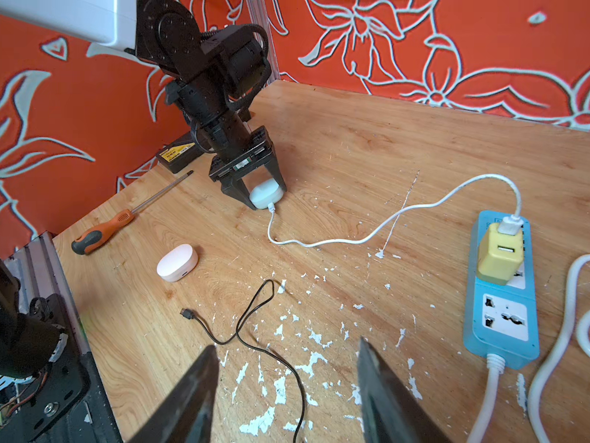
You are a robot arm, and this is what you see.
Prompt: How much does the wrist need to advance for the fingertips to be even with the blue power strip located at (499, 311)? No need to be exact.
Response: about 117 millimeters

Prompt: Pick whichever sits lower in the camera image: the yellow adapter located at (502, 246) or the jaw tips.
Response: the jaw tips

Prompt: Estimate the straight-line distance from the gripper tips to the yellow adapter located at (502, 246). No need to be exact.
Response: about 247 millimeters

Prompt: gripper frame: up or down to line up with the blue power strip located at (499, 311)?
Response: down

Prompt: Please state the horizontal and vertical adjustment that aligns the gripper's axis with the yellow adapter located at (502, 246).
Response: 201 millimeters to the right, 42 millimeters down

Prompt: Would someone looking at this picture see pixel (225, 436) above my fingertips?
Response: no

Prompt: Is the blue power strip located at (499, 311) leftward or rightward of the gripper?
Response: right

